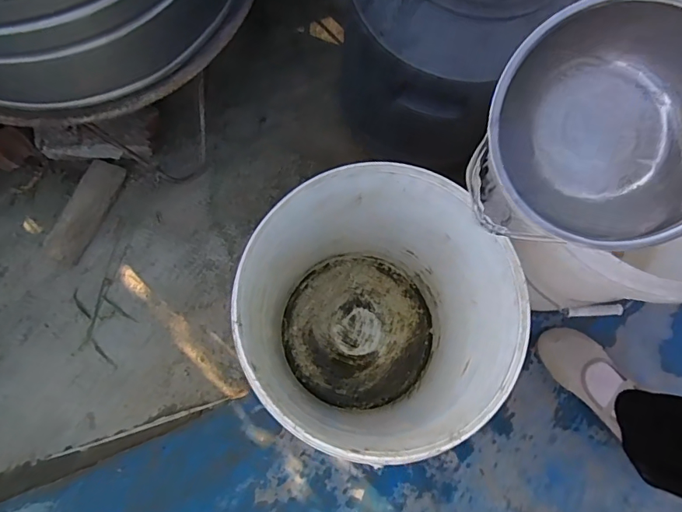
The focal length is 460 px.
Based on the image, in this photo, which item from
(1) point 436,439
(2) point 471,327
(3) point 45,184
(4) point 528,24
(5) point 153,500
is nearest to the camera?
(1) point 436,439

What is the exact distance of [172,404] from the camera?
0.773 m

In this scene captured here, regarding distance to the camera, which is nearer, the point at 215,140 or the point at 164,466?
the point at 164,466

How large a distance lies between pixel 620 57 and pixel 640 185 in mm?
106

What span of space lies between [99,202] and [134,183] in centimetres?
6.9

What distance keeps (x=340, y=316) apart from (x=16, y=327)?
0.553 metres

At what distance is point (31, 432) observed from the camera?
754 mm

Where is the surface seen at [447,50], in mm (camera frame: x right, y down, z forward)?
(124, -239, 542)

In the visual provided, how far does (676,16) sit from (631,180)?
0.402 feet

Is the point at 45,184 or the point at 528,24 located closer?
the point at 528,24

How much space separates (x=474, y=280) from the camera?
0.593 m

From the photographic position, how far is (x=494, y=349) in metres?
0.510

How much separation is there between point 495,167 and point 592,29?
0.423 ft

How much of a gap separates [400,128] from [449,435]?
17.96 inches

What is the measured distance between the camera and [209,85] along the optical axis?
888mm

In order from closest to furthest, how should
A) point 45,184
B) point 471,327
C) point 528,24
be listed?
point 528,24
point 471,327
point 45,184

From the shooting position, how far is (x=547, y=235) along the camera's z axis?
359 millimetres

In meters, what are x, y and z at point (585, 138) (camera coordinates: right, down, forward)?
(0.207, -0.100, 0.394)

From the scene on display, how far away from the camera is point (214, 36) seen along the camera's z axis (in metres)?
0.693

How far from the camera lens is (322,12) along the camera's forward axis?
3.247 ft

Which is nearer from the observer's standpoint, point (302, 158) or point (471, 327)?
point (471, 327)

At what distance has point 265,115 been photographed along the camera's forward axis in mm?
906

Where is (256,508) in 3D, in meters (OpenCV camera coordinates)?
(-0.134, 0.399, 0.734)
